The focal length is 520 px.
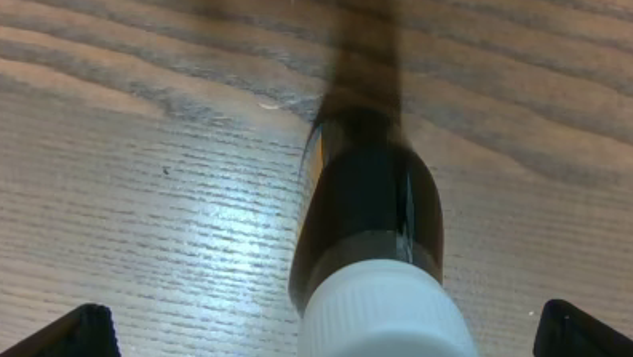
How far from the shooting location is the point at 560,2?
0.554ft

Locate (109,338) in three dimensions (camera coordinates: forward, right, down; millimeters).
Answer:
(98, -38, 30)

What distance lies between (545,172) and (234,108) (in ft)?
0.374

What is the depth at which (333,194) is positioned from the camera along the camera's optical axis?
111 millimetres

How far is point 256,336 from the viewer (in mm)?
208

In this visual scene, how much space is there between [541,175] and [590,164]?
1.8cm

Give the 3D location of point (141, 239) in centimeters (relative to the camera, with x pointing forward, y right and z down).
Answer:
(19.4, -6.5, 2.2)

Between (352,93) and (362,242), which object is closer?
(362,242)

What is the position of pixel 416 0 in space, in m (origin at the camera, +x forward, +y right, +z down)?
(0.168, 0.033, -0.059)

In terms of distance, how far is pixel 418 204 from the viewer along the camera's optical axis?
11.2cm

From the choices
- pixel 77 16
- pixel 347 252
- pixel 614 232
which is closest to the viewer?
pixel 347 252

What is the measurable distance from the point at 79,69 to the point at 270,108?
6.6cm

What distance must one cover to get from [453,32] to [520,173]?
0.187 feet

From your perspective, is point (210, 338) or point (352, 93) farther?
point (210, 338)

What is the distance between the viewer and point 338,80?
6.94 inches

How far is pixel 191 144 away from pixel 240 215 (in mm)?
31

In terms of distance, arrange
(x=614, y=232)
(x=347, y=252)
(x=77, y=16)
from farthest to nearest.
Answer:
(x=614, y=232) > (x=77, y=16) > (x=347, y=252)

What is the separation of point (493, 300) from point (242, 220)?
0.102 metres

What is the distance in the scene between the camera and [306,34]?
17.1 centimetres

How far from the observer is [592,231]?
19.6 centimetres

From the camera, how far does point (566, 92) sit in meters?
0.179

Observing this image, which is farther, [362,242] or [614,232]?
[614,232]

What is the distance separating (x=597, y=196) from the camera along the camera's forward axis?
0.192 metres
